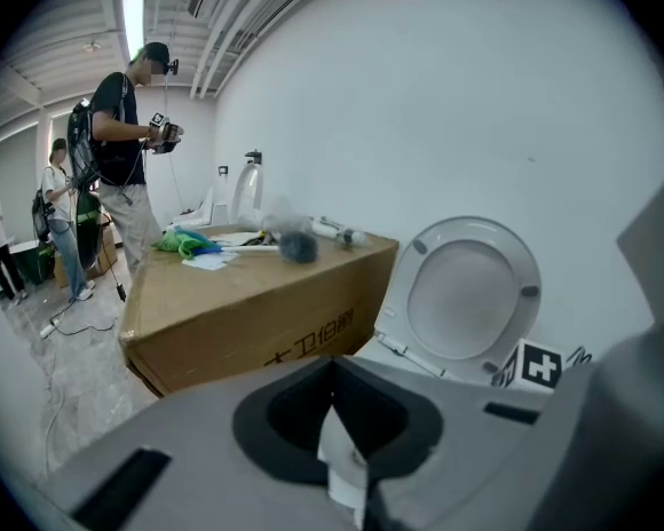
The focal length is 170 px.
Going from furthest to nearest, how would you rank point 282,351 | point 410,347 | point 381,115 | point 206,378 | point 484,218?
1. point 381,115
2. point 410,347
3. point 282,351
4. point 484,218
5. point 206,378

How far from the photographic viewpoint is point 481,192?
421 millimetres

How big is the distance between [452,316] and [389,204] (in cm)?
47.5

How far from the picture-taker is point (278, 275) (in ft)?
1.161

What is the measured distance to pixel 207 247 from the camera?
0.411m

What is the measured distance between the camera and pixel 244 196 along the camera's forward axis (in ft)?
3.761

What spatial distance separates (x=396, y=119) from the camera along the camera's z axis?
1.760 feet

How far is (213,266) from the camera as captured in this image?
1.180 ft

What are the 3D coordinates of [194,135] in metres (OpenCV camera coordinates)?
(-2.233, -2.128, 1.995)

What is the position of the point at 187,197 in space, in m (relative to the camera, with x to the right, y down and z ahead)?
(-2.367, -1.133, 2.267)

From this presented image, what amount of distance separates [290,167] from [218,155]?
208.0 cm

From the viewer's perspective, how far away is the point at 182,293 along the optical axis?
25.2cm

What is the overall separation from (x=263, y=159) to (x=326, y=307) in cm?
136.4

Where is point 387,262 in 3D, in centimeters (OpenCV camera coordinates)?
(20.9, -1.1, 63.6)

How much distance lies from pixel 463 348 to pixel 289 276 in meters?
0.449

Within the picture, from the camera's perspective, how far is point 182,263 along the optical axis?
35.2cm

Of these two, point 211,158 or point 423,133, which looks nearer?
point 423,133

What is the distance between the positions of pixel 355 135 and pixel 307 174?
0.366 meters

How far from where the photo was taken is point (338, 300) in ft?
1.598

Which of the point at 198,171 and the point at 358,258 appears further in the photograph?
the point at 198,171

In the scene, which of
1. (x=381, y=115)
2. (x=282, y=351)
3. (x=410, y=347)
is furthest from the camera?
(x=381, y=115)

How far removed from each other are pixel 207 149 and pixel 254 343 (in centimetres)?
341.4

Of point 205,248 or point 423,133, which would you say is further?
point 423,133
